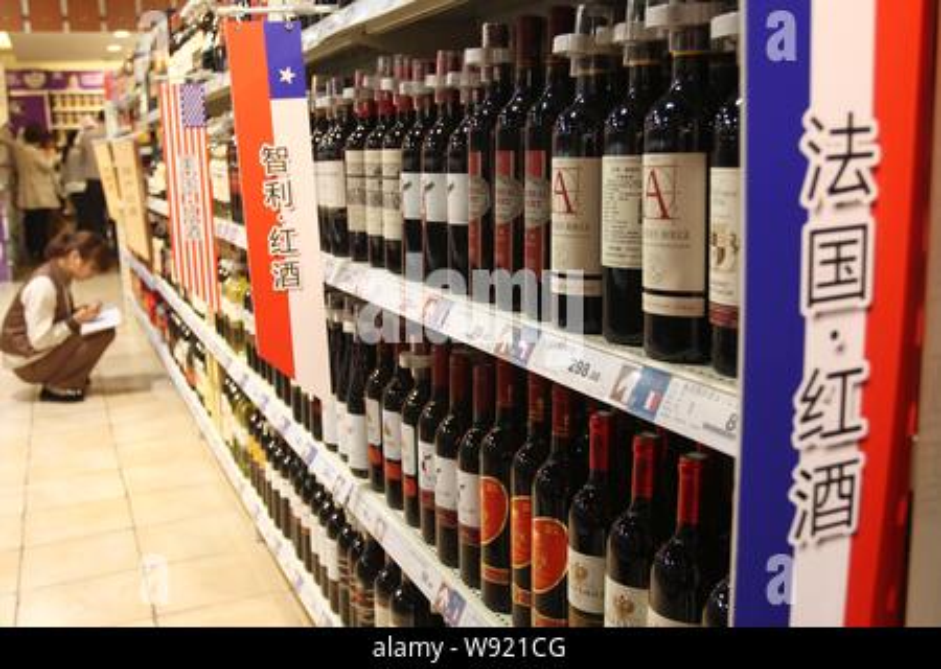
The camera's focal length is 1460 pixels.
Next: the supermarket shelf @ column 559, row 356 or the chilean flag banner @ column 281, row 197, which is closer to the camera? the supermarket shelf
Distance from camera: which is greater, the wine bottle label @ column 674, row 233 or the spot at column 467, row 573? the spot at column 467, row 573
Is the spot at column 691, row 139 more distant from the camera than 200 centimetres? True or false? false
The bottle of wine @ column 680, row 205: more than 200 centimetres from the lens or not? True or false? false
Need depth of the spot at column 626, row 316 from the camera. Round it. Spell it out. one hundred fifty centimetres
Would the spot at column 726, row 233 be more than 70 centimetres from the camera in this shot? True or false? true
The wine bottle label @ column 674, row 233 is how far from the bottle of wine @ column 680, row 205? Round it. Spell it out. three centimetres
